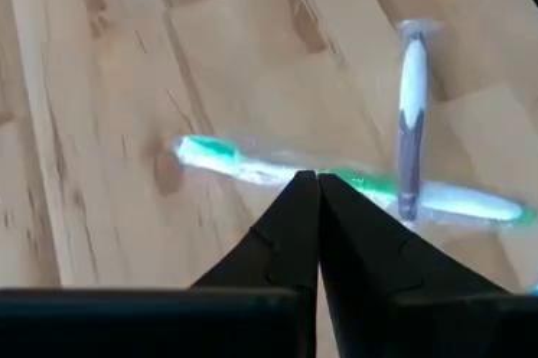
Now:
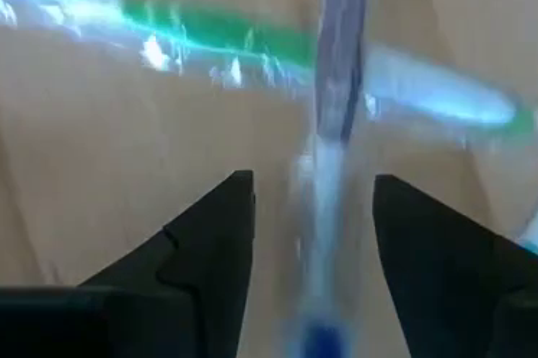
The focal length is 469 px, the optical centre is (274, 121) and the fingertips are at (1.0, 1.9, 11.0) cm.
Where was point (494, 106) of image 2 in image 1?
[511, 206]
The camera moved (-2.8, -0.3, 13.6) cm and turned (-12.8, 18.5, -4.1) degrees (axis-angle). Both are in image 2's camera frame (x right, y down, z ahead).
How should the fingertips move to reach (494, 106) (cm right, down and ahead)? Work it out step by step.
In image 1: (511, 206)
Lens distortion: small
Corrected for the turn = (511, 206) rotated by (12.8, -18.5, 4.1) degrees = (338, 106)
Disparity in x = 338 − 494 = -156 px
Pixels from centre = 338 − 274 = 64 px
Depth = (focal length × move right − pixels from centre × move ahead) / disparity = (469 × (-2.8) − 64 × 13.6) / (-156) = (-1313.2 − 870.4) / (-156) = -2183.6 / (-156) = 14.0 cm
Right of the camera = (x − centre x) × depth / focal length = (494 − 274) × 14.0 / 469 = 6.6 cm
Down from the camera = (y − centre y) × depth / focal length = (106 − 121) × 14.0 / 469 = -0.4 cm
Offset = (right, down, depth) − fingertips = (6.6, -0.4, 14.0) − (1.0, 1.9, 11.0) = (5.6, -2.3, 3.0) cm
Would closing now pinch that exact spot? no
